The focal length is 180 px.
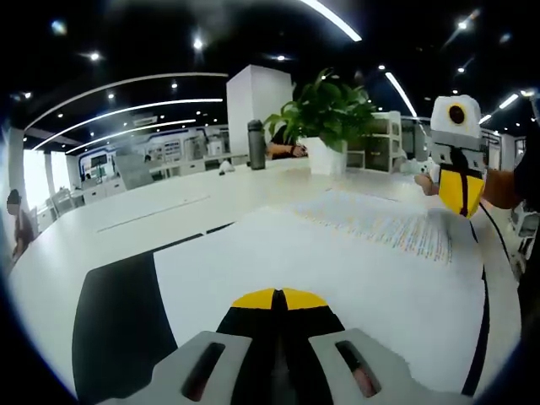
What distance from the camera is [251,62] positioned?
112.34 inches

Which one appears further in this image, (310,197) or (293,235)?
(310,197)

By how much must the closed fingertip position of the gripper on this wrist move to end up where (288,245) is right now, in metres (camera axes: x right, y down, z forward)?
(0.016, -0.009, 0.060)

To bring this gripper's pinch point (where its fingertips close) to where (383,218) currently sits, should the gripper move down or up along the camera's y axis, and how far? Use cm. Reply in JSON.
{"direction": "up", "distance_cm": 3.2}

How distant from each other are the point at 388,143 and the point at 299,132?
1.104 feet

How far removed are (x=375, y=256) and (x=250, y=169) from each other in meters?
0.749

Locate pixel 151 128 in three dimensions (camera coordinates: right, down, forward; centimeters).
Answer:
(-387.2, -239.4, 418.9)

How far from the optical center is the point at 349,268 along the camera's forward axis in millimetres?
137

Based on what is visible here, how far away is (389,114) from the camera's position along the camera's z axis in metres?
0.494

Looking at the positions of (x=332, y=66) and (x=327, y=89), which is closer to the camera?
(x=327, y=89)

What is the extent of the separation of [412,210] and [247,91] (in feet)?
11.659

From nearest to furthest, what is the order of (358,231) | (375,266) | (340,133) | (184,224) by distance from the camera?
(375,266)
(358,231)
(184,224)
(340,133)

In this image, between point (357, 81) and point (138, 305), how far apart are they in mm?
2018

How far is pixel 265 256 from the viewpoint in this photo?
16.7cm

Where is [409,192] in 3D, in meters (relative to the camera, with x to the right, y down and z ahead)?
(0.316, -0.030, 0.335)

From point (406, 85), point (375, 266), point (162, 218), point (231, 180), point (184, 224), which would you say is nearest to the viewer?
point (375, 266)

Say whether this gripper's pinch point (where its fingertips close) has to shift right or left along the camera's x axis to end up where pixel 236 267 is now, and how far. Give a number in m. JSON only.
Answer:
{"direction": "left", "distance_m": 0.033}

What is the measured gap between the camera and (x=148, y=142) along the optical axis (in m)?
4.285

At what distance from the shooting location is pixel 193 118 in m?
4.783

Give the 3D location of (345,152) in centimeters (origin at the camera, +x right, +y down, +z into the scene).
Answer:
(24.2, -18.5, 56.8)

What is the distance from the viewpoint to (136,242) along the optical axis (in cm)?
19.6

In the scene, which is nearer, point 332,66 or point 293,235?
point 293,235

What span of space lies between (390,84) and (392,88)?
17.9 centimetres

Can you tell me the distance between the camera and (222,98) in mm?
4366

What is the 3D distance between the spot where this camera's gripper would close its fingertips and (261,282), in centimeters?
1.6

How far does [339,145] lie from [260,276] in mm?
458

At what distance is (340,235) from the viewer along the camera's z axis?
18.9 centimetres
